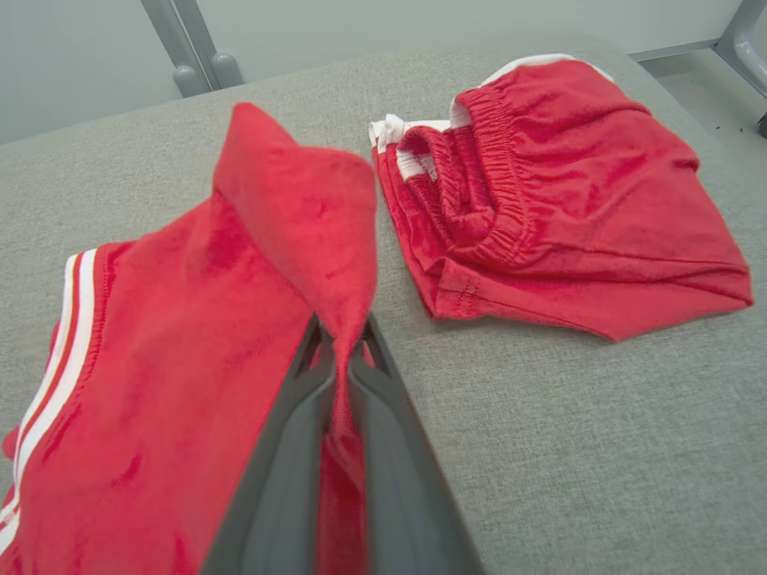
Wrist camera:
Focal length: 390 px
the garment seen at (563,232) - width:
6.5 in
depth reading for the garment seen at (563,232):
7.0 in
